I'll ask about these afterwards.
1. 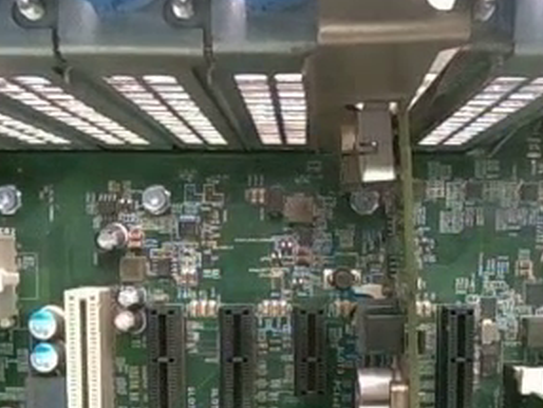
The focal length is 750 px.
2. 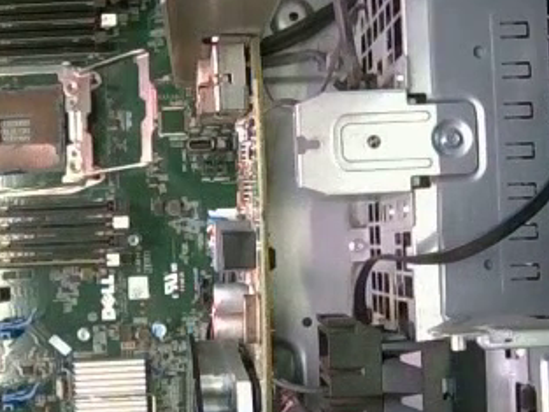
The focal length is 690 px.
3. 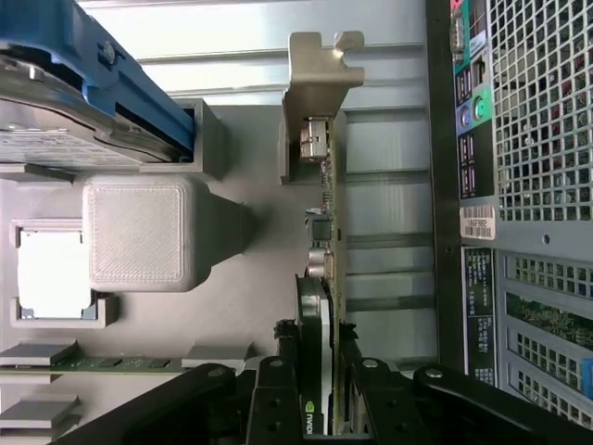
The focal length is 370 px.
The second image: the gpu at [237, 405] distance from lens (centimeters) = 13.2
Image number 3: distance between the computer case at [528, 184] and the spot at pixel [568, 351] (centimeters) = 7.4
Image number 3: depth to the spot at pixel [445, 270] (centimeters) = 21.5
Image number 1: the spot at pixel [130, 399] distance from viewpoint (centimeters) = 21.2
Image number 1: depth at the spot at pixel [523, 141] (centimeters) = 21.1
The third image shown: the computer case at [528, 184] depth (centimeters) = 15.3
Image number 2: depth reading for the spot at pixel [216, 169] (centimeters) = 40.4
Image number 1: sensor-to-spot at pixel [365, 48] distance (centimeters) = 10.6
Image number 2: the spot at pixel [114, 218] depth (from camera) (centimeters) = 37.9
